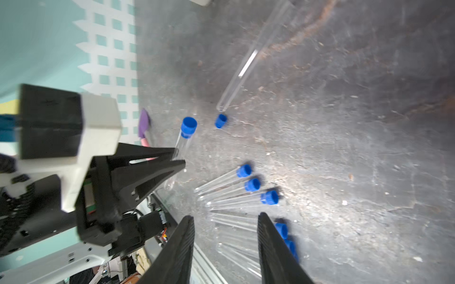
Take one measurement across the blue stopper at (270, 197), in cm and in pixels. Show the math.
Actual span ≈ 2.1 cm
Edges: (261, 198), (278, 197)
Span in the image = √((278 - 261)² + (198 - 197)²) = 17 px
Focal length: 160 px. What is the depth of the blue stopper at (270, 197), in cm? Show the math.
Distance = focal length · actual span / span in the image = 160 · 2.1 / 17 = 19.8 cm
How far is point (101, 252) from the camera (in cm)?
35.9
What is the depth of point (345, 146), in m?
0.146
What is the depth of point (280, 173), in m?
0.196
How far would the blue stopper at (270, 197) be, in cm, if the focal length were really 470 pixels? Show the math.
Distance = focal length · actual span / span in the image = 470 · 2.1 / 17 = 58.1 cm
